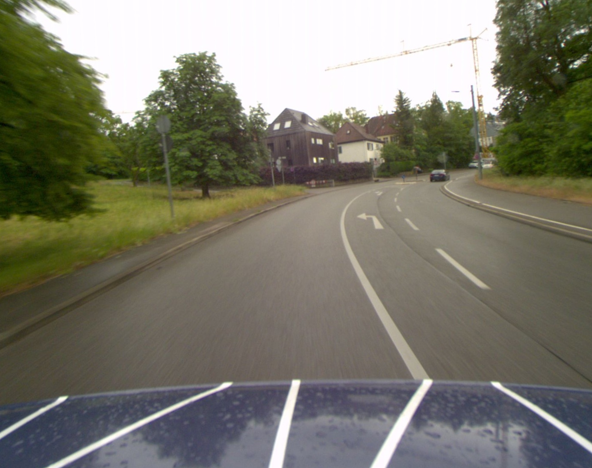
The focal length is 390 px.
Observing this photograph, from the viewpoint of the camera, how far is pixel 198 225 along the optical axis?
46.0ft

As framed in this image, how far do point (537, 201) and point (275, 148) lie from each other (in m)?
43.6

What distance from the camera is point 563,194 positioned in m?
16.1

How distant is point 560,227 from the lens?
10708 millimetres

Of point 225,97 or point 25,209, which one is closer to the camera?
point 25,209

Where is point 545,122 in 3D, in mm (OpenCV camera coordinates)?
(19144, -8609, 28951)

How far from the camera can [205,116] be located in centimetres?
3271

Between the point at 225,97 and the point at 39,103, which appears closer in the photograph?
the point at 39,103

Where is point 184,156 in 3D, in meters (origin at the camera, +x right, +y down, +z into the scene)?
(-8.58, -6.00, 29.46)

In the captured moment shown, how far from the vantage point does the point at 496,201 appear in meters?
18.8

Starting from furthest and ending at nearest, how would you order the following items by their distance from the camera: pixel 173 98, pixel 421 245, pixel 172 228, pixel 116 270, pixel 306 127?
pixel 306 127 > pixel 173 98 > pixel 172 228 > pixel 421 245 > pixel 116 270

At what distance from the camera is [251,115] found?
35541mm

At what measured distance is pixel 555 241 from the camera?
30.7 feet

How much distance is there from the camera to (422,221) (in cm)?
1396

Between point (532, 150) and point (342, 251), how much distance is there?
99.1 ft

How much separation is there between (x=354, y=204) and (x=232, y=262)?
1411cm

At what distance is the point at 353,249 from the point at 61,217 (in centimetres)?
724

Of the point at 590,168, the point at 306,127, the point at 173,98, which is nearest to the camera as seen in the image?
the point at 590,168

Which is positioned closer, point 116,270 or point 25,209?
point 116,270

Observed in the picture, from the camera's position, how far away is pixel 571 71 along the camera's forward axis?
34.8 meters

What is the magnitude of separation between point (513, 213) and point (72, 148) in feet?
45.5

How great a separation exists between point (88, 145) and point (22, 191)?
3699mm

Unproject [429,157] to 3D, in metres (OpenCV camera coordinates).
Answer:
(26.80, -15.60, 76.97)
